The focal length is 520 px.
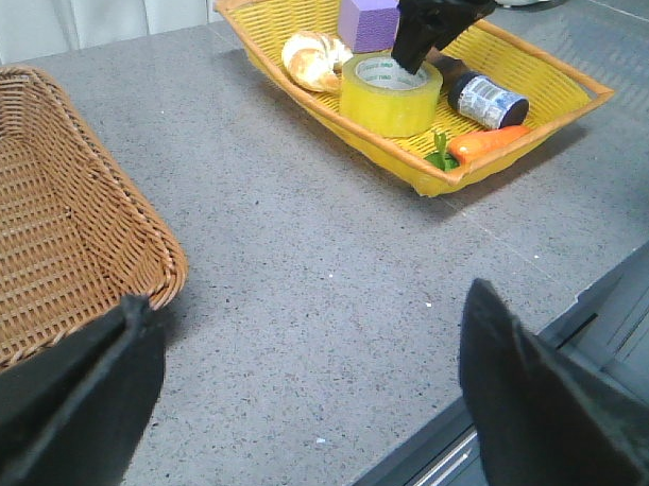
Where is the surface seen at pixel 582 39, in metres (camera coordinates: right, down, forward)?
(0.404, -0.319, 0.809)

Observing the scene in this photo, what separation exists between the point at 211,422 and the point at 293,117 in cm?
36.8

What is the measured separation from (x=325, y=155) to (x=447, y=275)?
0.191 meters

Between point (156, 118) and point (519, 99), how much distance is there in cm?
39.4

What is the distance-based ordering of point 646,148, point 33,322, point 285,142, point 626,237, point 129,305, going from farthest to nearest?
point 646,148, point 285,142, point 626,237, point 33,322, point 129,305

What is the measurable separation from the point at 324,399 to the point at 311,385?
0.043ft

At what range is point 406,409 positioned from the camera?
34.7cm

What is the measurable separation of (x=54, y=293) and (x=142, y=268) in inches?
2.67

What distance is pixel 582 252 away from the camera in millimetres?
465

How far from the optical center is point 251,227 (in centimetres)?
45.9

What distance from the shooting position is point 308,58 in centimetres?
58.4

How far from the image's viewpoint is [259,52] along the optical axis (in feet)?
1.802

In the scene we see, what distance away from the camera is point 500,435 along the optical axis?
94 millimetres

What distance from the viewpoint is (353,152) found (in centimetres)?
55.1

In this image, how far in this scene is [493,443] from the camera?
96mm

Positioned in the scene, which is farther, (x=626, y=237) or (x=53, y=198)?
(x=626, y=237)

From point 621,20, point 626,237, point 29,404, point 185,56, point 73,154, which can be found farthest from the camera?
point 621,20

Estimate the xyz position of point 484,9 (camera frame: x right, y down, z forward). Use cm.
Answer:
(15.8, -23.0, 50.6)

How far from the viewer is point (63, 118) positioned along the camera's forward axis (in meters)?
0.441

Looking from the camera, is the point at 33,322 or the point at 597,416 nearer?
the point at 597,416

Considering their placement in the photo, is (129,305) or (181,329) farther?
(181,329)

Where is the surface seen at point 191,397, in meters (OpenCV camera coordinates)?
(-0.086, 0.099, 0.342)

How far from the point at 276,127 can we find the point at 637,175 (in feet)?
1.282
